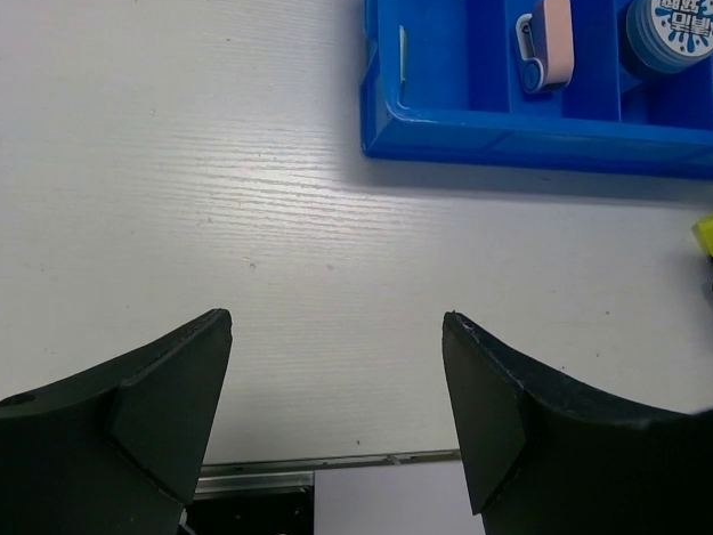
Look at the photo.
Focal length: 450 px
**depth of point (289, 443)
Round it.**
The camera is 0.31 m from point (289, 443).

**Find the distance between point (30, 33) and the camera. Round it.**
0.29 m, roughly.

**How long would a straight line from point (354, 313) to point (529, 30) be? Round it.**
Straight line: 0.25 m.

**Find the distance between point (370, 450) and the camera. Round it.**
It's about 0.32 m away.

